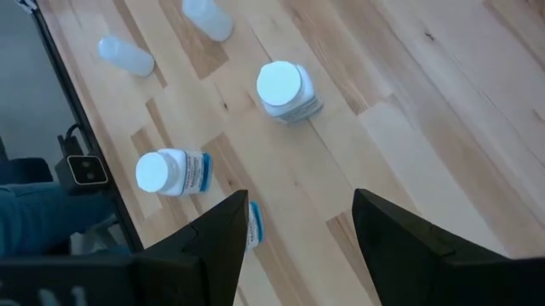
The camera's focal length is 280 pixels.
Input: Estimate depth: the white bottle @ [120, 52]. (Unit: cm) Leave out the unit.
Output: 32.7
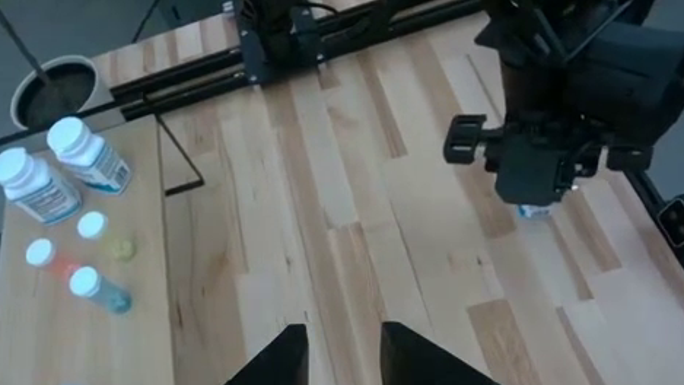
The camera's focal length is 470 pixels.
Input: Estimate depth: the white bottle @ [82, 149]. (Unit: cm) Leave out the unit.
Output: 46.7
